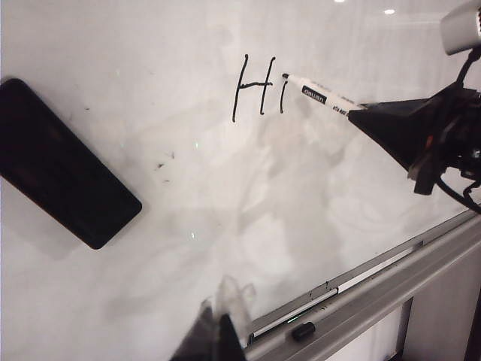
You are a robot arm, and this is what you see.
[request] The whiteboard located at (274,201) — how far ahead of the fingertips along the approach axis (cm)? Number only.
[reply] 27.3
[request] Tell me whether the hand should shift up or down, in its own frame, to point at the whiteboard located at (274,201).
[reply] down
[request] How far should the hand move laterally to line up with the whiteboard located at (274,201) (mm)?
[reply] right by 39
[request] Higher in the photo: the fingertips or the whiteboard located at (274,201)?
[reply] the whiteboard located at (274,201)
